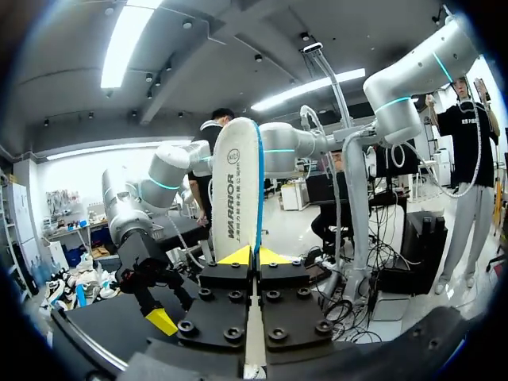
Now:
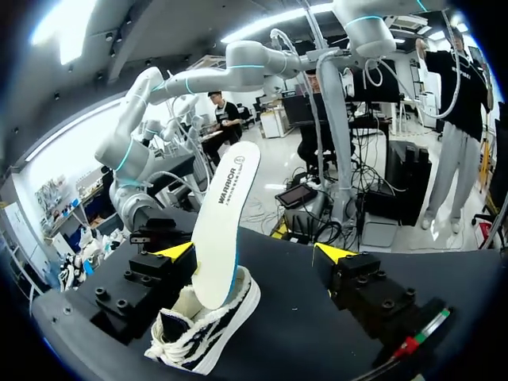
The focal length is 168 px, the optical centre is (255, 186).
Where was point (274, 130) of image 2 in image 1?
[293, 203]
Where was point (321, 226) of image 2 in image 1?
[332, 305]
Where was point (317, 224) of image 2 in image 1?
[328, 303]
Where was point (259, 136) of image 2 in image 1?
[278, 207]
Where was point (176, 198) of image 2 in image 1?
[186, 257]
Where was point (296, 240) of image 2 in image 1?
hidden
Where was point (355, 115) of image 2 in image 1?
[375, 192]
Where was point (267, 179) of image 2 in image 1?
[282, 253]
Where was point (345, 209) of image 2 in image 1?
[358, 288]
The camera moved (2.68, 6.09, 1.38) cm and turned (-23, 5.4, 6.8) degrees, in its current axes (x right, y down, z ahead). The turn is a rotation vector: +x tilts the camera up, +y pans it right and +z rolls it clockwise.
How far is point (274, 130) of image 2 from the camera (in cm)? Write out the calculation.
Match in image 1: (293, 203)
Lens distortion: small
Corrected for the turn = (293, 203) rotated by (23, -5.4, -6.8) degrees = (275, 130)
Shift in x = 275 − 274 = 1 px, too small to triangulate
Depth ≈ 397.3 cm
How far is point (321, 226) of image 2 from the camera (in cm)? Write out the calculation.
Match in image 1: (332, 305)
Lens distortion: too large to triangulate
Depth ≈ 110.7 cm
